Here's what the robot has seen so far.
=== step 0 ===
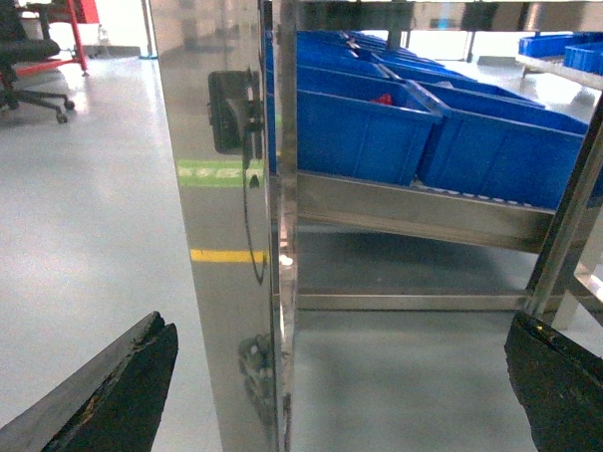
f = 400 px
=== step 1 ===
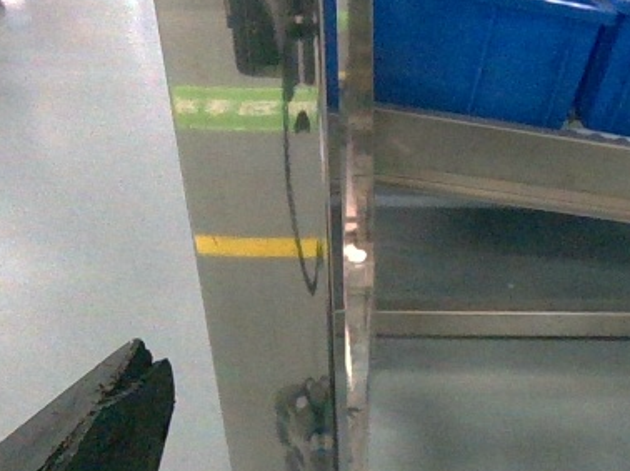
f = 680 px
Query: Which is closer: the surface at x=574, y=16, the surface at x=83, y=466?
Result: surface at x=83, y=466
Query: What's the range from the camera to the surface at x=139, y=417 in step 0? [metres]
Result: 0.08
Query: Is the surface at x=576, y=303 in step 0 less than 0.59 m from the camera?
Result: no
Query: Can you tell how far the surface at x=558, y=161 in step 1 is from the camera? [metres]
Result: 0.81
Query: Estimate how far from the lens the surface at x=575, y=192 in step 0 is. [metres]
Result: 0.76
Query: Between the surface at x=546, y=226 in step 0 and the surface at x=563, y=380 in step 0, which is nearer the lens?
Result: surface at x=563, y=380 in step 0
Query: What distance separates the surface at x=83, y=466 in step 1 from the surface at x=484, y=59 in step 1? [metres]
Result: 0.79
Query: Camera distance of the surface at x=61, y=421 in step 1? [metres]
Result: 0.08
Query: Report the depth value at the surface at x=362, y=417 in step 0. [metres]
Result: 0.69
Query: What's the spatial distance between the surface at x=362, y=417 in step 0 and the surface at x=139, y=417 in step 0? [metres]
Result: 0.69
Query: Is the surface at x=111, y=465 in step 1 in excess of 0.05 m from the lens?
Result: yes
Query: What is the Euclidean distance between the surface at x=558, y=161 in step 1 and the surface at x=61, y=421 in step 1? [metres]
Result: 0.81
